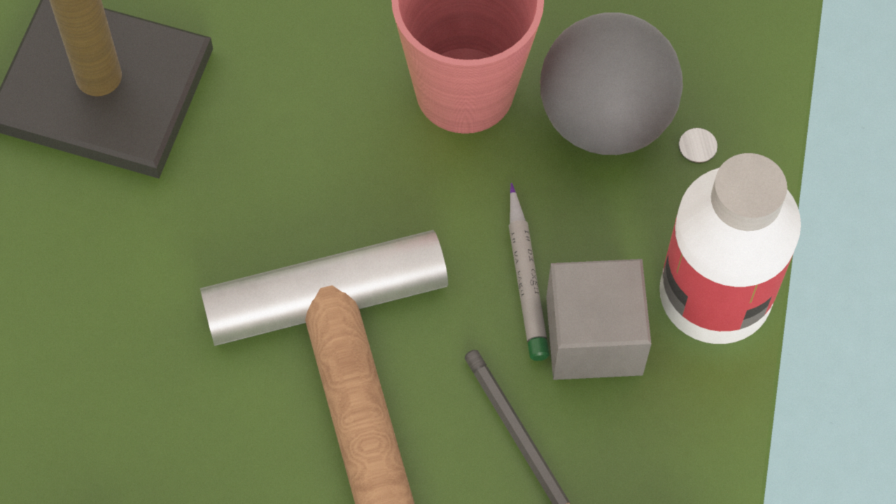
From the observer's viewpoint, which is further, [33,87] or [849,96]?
[849,96]

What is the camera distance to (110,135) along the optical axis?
0.94 m

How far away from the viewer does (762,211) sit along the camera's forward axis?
824 mm

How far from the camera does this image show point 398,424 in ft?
2.96

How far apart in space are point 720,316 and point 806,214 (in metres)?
0.85

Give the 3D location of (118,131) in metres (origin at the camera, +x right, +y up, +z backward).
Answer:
(-0.156, 0.057, -0.945)

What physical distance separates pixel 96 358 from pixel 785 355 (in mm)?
872

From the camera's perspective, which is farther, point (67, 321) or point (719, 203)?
point (67, 321)

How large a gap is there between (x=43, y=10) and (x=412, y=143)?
19.2 centimetres

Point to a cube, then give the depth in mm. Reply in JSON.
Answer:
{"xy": [598, 319], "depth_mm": 879}

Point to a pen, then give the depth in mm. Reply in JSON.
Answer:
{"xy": [527, 281], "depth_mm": 921}

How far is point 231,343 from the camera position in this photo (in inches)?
36.09

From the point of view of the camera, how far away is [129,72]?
95.8cm

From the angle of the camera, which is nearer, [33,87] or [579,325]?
[579,325]

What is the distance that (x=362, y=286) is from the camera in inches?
35.57

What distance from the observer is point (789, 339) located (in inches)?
65.72

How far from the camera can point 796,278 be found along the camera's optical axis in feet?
5.55

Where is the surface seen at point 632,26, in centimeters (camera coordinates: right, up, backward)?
(8.5, 10.3, -91.6)

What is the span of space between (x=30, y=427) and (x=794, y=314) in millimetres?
916
